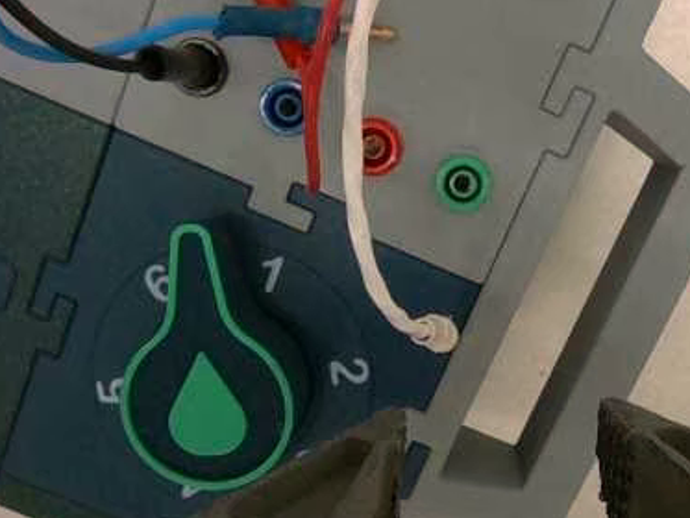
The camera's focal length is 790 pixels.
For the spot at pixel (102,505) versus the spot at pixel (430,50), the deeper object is the spot at pixel (102,505).
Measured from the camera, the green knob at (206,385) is 0.188 metres away.
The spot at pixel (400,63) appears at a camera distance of 0.188 metres.
